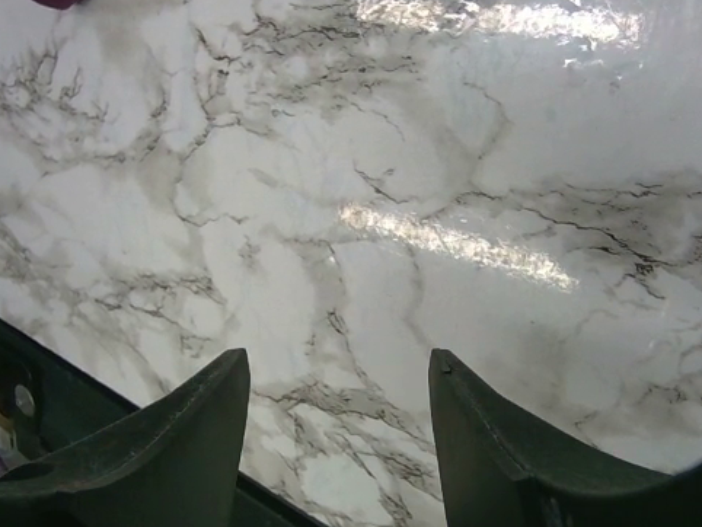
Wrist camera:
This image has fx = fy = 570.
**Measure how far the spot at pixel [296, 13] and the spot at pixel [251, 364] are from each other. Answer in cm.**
18.0cm

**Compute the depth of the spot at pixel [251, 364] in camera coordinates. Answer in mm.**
318mm

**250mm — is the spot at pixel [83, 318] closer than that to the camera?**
No

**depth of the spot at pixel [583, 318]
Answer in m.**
0.207m

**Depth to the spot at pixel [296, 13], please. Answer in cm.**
25.0cm

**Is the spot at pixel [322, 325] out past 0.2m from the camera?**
Yes

